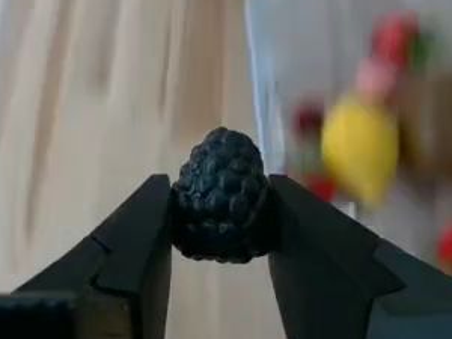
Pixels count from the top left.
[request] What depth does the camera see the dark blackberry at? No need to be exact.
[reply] Roughly 0.09 m
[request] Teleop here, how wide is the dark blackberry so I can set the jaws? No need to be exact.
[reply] Roughly 0.02 m
